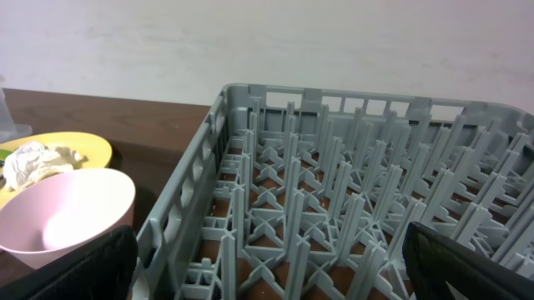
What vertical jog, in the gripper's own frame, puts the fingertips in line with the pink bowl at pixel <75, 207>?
down by 115 mm

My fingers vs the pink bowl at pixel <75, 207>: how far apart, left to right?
left by 215 mm

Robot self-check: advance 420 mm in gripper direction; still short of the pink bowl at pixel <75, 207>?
nope

